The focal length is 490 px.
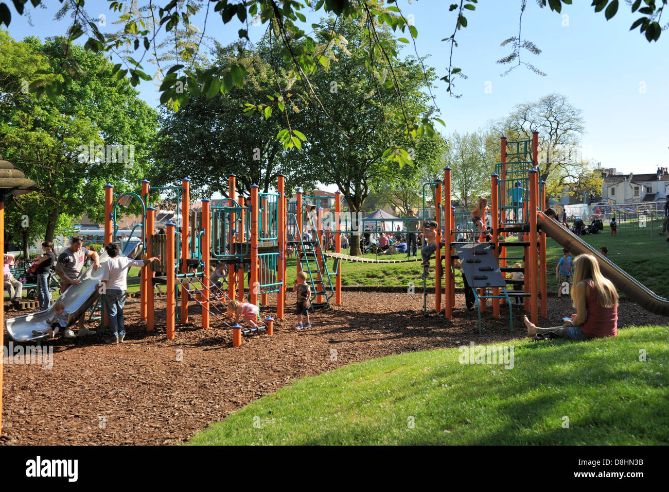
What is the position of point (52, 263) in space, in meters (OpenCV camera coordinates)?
(-7.99, 0.48, 13.95)

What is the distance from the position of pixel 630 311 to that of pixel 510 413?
10.00 metres

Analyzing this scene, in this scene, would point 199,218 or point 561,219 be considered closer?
point 199,218

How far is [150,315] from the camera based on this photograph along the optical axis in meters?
10.8

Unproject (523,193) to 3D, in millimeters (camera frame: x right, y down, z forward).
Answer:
(4837, -1342, 12570)

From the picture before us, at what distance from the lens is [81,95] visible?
3181 cm

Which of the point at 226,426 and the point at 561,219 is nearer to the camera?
the point at 226,426

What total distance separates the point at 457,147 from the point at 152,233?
4782 centimetres

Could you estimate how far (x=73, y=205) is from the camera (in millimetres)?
30703

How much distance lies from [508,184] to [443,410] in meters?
10.4

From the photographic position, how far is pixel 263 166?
1160 inches

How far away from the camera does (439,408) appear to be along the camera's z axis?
4645 millimetres

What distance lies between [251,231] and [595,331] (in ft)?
21.4

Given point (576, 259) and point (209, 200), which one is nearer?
point (576, 259)

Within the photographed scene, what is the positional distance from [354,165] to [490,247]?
18016 mm

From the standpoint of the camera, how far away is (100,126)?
33.7 meters

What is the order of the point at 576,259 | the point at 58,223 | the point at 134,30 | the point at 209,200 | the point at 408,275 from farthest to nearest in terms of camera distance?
1. the point at 58,223
2. the point at 408,275
3. the point at 209,200
4. the point at 576,259
5. the point at 134,30

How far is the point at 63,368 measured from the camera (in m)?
7.87

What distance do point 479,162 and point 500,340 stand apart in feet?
156

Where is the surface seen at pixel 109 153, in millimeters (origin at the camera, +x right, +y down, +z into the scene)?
(-15173, -6208, 33125)

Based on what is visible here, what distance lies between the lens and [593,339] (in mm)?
6621

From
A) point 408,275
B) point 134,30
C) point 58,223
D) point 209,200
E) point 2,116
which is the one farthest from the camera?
point 58,223

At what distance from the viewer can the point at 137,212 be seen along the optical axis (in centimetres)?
3791
